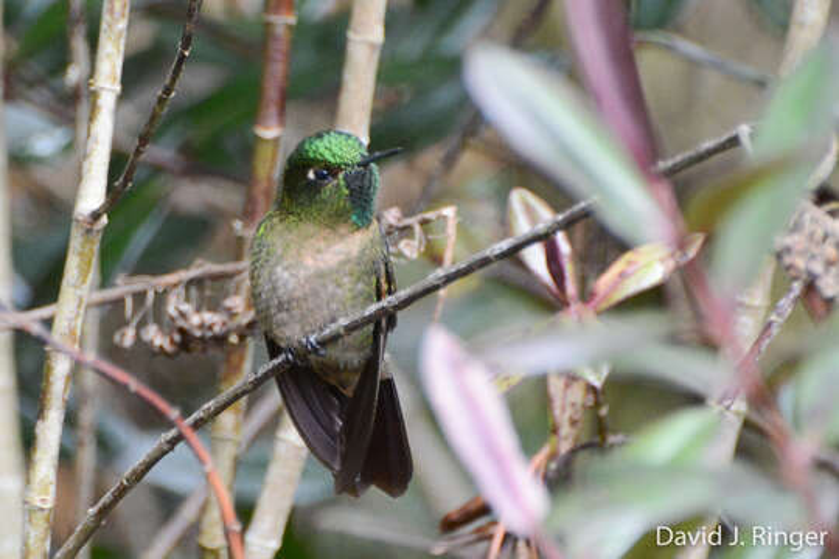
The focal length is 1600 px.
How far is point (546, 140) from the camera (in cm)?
33.1
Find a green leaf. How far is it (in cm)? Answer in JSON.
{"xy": [563, 138], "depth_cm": 33.1}
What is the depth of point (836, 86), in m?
0.321
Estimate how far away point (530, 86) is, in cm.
33.4
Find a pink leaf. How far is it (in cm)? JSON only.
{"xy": [480, 430], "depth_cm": 33.8}
